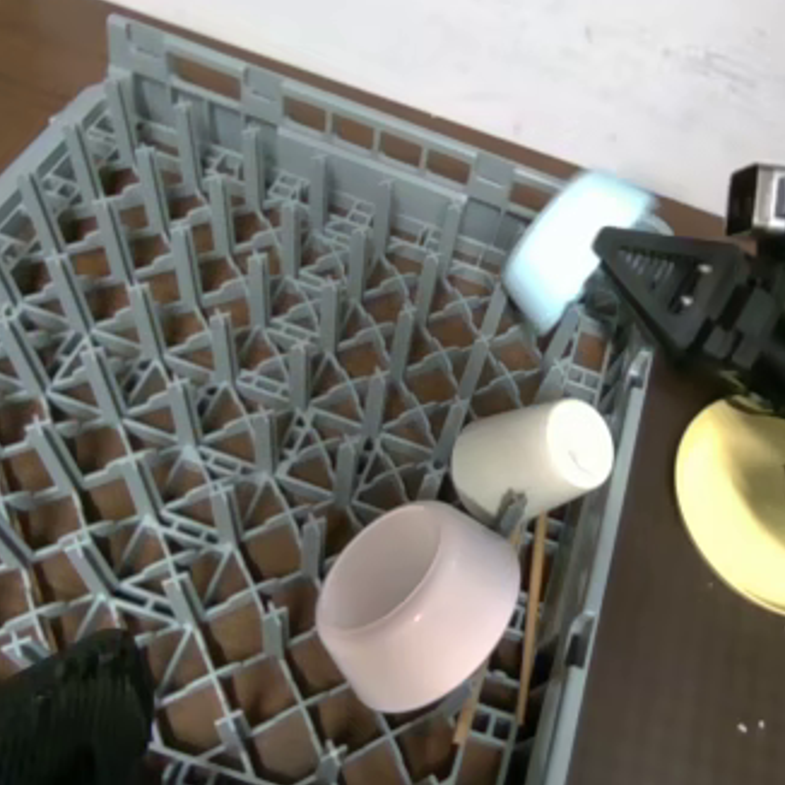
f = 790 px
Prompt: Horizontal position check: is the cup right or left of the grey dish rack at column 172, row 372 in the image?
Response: right

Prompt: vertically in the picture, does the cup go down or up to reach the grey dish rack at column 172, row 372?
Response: up

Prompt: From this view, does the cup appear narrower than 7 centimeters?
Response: no

